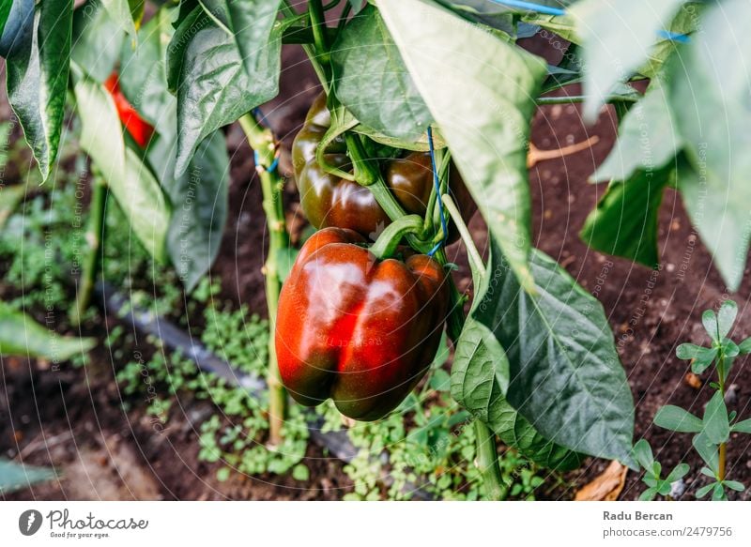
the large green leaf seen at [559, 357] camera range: 52.6 centimeters
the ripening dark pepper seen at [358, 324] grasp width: 8.3 centimeters
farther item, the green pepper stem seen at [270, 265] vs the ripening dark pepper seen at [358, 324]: The green pepper stem
